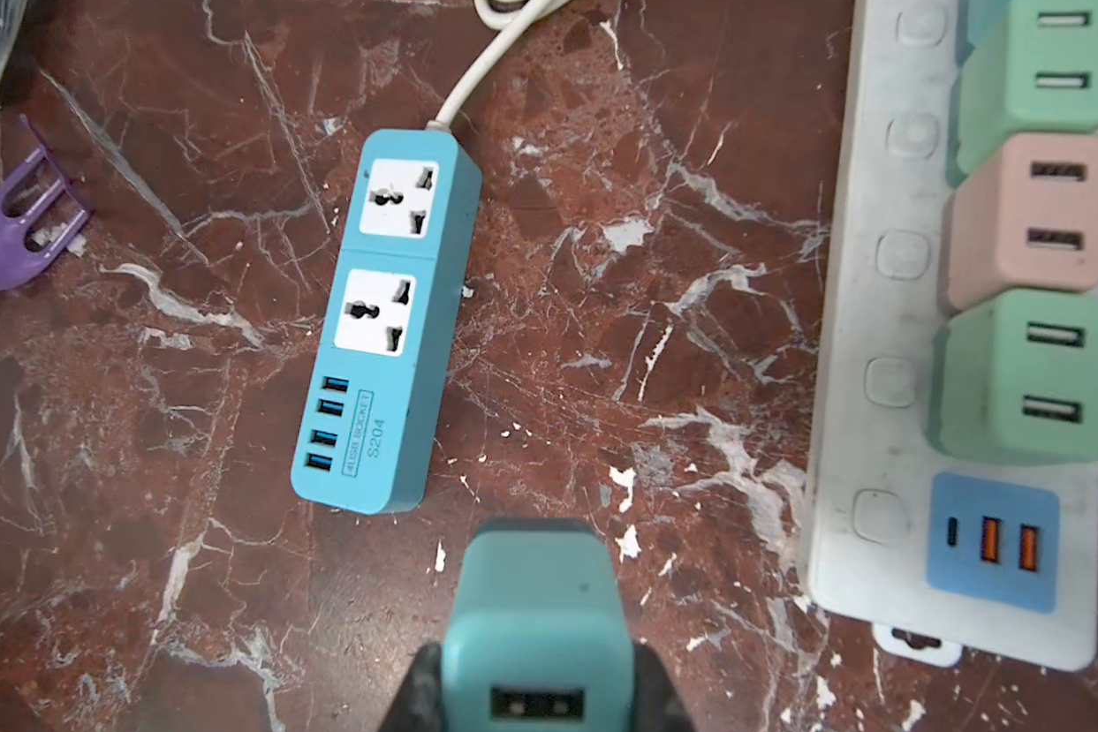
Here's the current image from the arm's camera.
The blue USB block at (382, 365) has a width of 0.057 m.
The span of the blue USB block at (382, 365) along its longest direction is 0.159 m.
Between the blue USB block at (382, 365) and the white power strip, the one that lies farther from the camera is the blue USB block.
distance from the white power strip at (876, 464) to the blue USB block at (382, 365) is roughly 0.190 m
